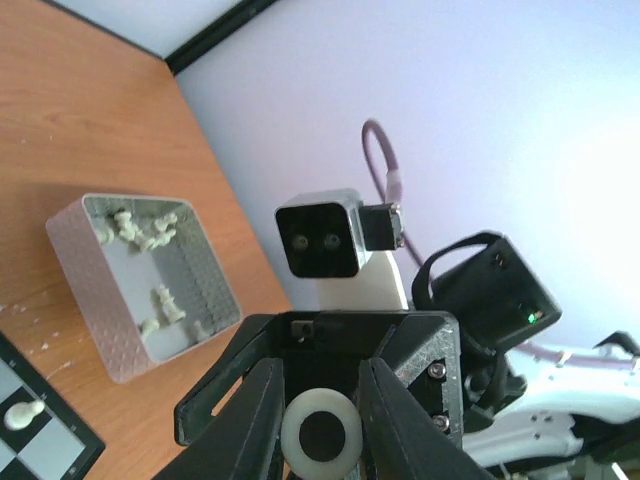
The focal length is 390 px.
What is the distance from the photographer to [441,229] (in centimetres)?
74.3

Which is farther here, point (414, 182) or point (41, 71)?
point (414, 182)

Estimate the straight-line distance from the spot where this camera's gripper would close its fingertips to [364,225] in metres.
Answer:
0.106

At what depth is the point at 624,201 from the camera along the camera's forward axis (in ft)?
2.164

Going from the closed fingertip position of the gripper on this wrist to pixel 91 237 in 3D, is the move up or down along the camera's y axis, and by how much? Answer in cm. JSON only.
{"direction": "up", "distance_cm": 3.8}

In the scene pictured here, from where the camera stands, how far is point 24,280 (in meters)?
0.318

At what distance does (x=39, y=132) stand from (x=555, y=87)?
0.763 metres

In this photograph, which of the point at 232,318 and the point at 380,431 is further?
the point at 232,318

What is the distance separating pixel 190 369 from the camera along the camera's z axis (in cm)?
43.9

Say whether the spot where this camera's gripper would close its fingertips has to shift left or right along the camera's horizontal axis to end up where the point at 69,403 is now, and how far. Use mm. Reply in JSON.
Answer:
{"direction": "left", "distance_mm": 196}

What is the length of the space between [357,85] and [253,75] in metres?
0.215

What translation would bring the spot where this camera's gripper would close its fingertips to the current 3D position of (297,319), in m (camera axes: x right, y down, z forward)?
(-0.011, 0.005, 0.106)

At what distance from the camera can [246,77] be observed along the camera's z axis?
31.39 inches

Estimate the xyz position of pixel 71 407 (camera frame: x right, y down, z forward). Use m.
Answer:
(-0.183, 0.124, 0.289)

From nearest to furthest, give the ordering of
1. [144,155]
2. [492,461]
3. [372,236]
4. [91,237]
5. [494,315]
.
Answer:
[372,236] < [494,315] < [91,237] < [492,461] < [144,155]

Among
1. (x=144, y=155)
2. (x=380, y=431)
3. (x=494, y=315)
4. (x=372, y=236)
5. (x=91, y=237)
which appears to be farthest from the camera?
(x=144, y=155)

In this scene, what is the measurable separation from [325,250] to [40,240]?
0.294 metres

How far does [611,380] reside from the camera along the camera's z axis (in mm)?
346

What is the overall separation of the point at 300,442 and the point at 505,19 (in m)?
0.800

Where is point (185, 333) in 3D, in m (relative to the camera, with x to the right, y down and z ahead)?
(-0.153, 0.108, 0.456)

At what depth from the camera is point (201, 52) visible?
0.803 meters

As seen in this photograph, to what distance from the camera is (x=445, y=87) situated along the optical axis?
0.711 meters

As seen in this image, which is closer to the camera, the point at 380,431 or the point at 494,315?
the point at 380,431

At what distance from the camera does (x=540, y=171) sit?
68.8cm

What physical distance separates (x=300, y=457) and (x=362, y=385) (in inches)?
0.77

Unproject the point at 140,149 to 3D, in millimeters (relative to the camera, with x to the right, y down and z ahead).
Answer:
(-249, -130, 550)

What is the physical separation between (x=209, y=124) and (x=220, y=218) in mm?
271
